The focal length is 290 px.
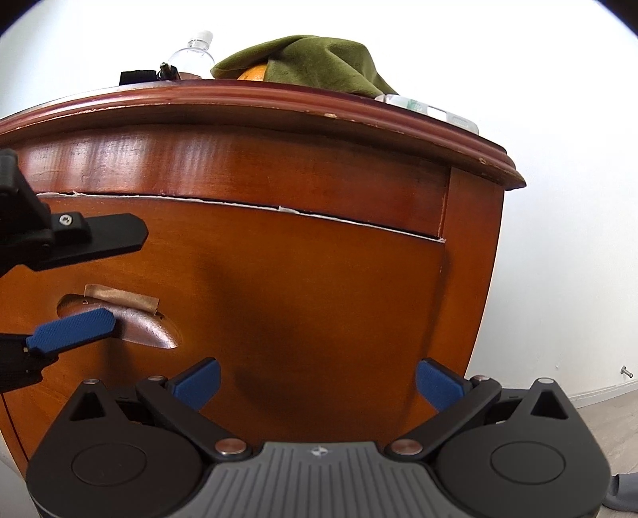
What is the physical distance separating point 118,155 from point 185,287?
0.330 feet

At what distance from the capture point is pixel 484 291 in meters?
0.17

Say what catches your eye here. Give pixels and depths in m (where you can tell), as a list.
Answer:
- clear bottle (191,56)
- curved wooden nightstand (279,107): 0.130 m
- green cloth (310,59): 0.155 m
- drawer (298,279): 0.160 m
- clear packet (434,111)

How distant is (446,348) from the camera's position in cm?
17.8

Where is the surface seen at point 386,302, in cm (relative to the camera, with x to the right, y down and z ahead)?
(4.3, 1.1, 16.7)

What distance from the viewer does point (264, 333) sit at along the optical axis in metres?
0.16

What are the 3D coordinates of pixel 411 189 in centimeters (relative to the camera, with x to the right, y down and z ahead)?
(5.9, -5.6, 16.1)

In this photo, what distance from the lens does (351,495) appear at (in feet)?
0.13

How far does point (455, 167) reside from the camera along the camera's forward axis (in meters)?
0.16

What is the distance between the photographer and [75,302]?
0.492 ft

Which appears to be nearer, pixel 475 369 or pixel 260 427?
pixel 260 427

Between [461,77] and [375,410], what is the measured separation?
2.503ft

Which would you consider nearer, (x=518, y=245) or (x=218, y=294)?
(x=218, y=294)

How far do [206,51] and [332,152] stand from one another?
235 mm

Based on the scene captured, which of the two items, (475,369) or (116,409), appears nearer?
(116,409)

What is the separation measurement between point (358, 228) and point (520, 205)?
692 millimetres

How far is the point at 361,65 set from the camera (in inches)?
6.34

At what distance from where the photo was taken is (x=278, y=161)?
0.501 feet
